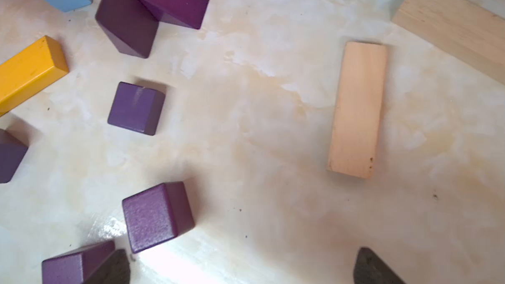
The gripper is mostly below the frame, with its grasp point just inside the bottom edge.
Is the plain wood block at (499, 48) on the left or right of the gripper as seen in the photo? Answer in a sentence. To reach the plain wood block at (499, 48), the hand has to go right.
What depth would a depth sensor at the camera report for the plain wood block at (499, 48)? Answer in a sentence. The plain wood block at (499, 48) sits 0.158 m from the camera.
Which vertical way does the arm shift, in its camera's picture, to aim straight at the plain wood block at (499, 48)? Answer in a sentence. In image space, the end effector points at the plain wood block at (499, 48) after moving up.
